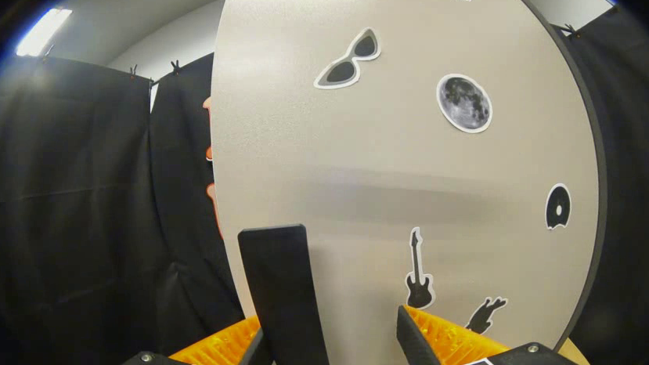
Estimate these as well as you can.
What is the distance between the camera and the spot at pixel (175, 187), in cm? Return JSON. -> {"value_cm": 85.6}
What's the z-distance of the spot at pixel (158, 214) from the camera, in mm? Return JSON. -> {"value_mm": 833}
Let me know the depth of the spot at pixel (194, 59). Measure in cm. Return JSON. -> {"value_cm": 98.9}
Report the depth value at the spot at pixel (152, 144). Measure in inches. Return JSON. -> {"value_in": 35.2}
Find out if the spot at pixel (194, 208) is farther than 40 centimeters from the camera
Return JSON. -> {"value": true}
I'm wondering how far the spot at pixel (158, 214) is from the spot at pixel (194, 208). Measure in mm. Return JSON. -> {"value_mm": 174}
